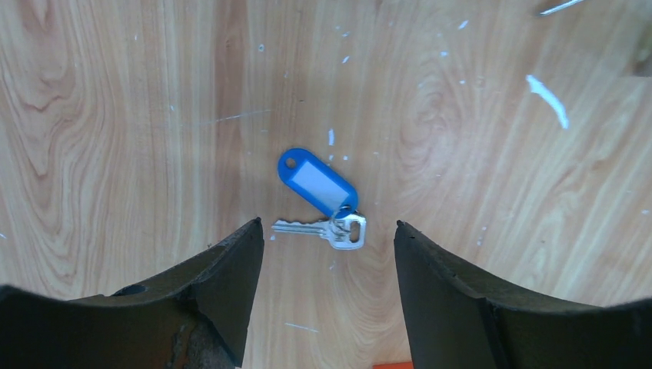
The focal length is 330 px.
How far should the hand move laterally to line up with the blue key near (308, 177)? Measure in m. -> 0.011 meters left, roughly.
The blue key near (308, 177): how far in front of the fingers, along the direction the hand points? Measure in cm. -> Estimated 3.5 centimeters.
